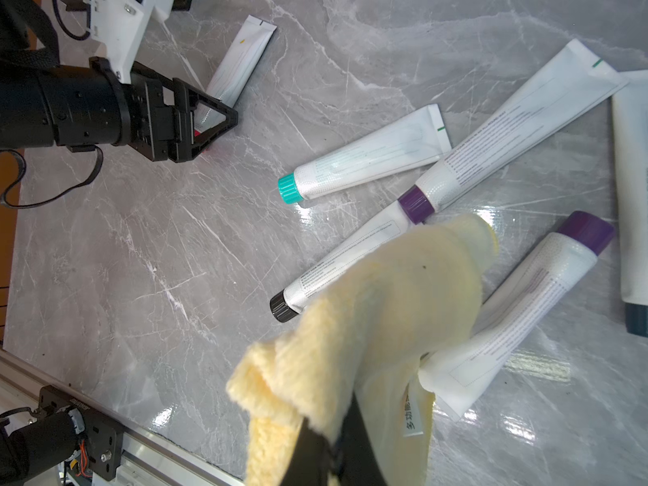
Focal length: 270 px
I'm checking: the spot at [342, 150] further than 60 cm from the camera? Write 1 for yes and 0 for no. 0
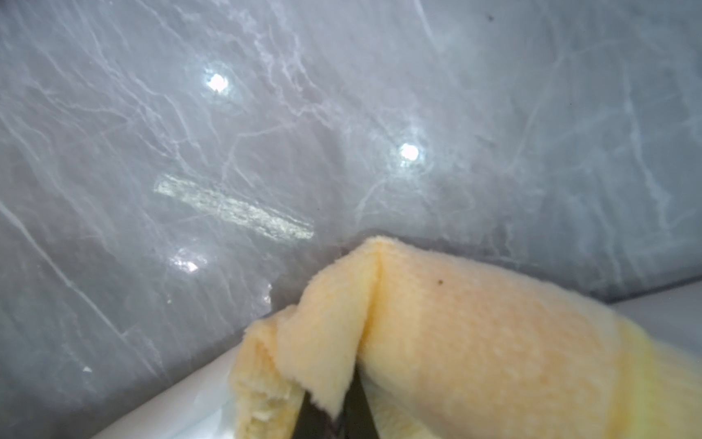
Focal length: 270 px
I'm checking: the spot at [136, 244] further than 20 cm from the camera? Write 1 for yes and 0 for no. 0
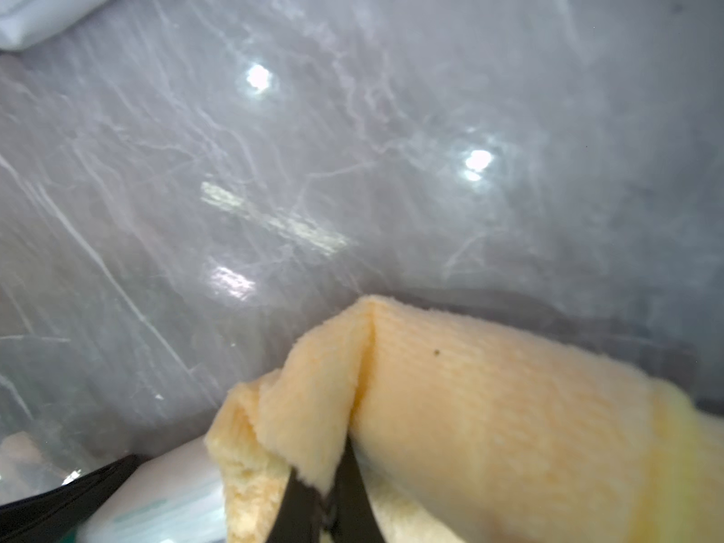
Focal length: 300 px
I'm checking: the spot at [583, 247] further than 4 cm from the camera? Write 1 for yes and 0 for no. 1
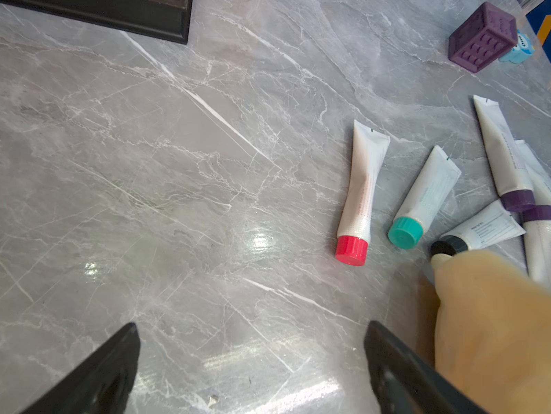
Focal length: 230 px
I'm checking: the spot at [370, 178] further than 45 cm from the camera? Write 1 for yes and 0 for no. 0
